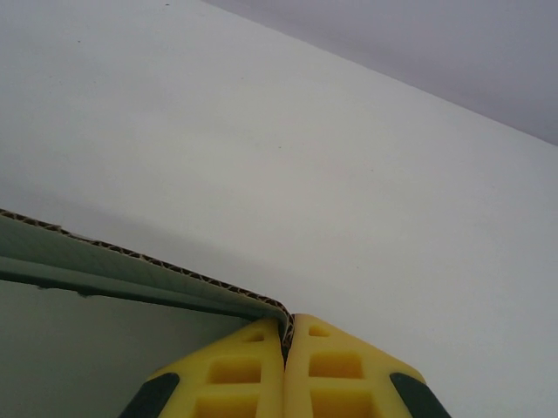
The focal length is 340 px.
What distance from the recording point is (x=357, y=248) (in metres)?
0.277

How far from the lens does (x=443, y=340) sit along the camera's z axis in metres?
0.247

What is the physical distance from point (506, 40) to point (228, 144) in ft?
1.379

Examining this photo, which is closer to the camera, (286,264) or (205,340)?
(205,340)

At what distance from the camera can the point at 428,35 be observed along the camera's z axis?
1.538ft

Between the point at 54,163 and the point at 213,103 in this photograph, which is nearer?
the point at 54,163

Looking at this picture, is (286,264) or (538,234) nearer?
(286,264)

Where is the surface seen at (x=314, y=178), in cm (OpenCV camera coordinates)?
(3.1, -2.8, 31.3)

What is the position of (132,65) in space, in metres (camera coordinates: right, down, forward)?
(-0.148, -0.142, 0.336)

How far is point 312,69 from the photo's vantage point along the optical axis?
43.9 cm

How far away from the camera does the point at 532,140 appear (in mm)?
507

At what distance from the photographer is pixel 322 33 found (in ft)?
1.611

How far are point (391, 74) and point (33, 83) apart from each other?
45.3 cm

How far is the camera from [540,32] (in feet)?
1.457

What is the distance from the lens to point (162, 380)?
62 millimetres

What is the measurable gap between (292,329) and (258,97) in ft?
1.046

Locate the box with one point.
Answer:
(105, 288)

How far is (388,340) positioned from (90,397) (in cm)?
18.1
